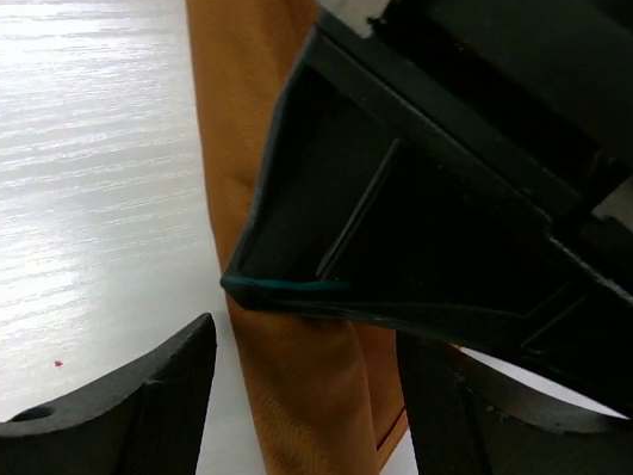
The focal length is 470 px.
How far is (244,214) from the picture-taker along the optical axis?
0.14 m

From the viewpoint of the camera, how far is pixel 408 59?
0.07m

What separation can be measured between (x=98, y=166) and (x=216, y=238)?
0.04 meters

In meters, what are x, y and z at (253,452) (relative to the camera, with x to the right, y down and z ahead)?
(-0.023, 0.079, 0.168)

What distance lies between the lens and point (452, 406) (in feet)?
0.30

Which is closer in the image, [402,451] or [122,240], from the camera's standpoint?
[122,240]

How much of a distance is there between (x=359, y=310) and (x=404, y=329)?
0.01 meters

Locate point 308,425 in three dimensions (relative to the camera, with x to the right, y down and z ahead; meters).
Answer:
(-0.003, 0.061, 0.149)

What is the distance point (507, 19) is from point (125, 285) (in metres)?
0.13

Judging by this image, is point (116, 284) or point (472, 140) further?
point (116, 284)

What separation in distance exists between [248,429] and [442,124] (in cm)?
13.7

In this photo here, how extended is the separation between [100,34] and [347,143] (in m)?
0.09

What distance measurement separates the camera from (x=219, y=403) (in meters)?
0.16

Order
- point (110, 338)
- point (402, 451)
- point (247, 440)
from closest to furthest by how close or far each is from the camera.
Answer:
1. point (110, 338)
2. point (247, 440)
3. point (402, 451)

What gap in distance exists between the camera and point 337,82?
0.245ft

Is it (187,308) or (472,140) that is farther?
(187,308)

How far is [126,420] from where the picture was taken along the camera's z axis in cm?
7.9

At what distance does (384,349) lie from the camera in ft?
0.55

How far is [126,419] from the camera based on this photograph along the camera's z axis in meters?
0.08

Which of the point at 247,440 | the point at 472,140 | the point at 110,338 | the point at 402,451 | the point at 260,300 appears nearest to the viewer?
the point at 472,140

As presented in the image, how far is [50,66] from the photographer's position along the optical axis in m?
0.13

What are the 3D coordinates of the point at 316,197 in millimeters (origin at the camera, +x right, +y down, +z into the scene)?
(0, -9, 101)

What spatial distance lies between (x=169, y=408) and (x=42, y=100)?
93mm
